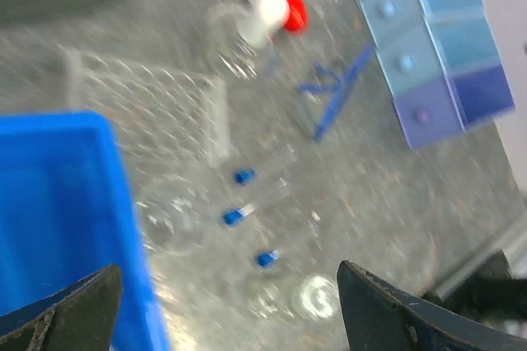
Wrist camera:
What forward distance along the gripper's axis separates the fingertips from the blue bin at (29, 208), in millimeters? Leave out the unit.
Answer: 109
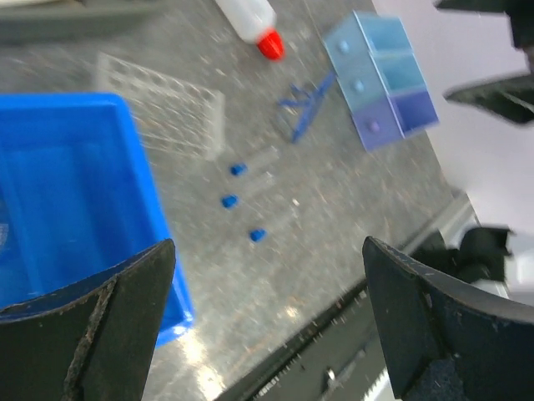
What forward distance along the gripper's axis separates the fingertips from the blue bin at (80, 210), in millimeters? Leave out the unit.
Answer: 104
